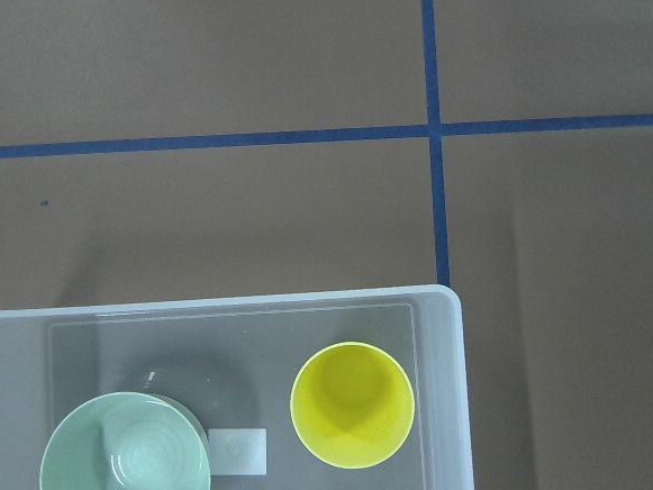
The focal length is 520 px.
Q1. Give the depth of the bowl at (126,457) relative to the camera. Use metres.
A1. ~0.410 m.

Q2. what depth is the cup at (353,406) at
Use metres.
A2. ~0.403 m.

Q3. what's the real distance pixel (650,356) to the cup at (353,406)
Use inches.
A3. ~9.2 in.

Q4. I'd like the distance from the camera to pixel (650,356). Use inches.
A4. ~15.9 in.

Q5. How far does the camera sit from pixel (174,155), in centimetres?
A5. ~42.5 cm.

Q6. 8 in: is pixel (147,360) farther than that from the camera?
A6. Yes.

